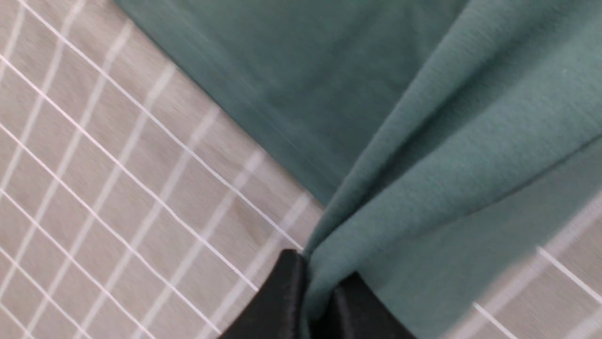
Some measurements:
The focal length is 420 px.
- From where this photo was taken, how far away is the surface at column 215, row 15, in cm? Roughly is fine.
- 26 centimetres
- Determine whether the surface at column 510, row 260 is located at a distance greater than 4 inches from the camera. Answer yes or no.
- yes
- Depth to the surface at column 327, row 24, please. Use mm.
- 236 millimetres
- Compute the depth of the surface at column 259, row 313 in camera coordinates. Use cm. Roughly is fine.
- 8 centimetres
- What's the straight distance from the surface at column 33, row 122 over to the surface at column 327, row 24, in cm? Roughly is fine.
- 24 centimetres
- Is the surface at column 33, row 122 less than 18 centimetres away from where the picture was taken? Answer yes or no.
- no
